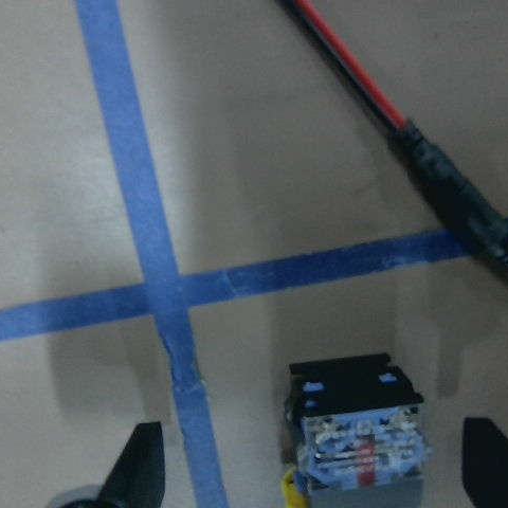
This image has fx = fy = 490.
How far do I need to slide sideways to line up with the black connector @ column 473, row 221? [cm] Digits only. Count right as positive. +4.6
